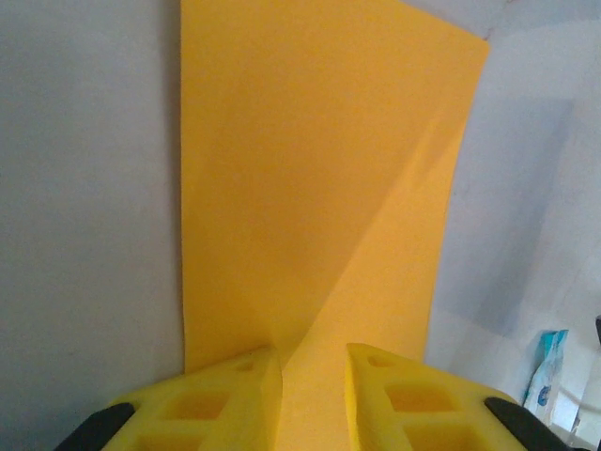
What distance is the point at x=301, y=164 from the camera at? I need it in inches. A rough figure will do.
around 3 inches

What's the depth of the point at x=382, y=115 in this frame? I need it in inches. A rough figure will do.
around 4 inches

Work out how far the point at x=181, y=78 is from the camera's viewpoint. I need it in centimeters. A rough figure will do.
around 6 centimeters

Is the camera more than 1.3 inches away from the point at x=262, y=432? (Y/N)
Y

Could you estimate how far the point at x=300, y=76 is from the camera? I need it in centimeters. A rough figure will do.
around 8 centimeters

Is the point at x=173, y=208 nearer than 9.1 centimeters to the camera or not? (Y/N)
Y

